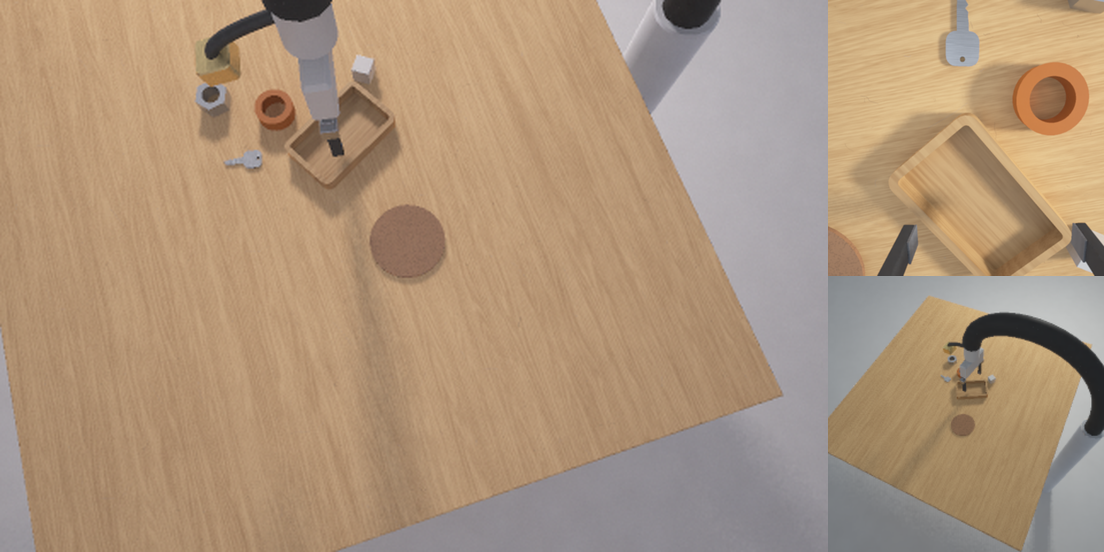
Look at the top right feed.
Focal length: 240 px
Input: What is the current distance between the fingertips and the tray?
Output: Close to 4.9 centimetres.
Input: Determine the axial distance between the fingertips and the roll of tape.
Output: 3.9 centimetres or so.
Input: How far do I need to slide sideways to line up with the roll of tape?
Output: That's 5.7 centimetres right.
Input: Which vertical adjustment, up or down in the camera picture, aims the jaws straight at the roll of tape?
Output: Should be up.
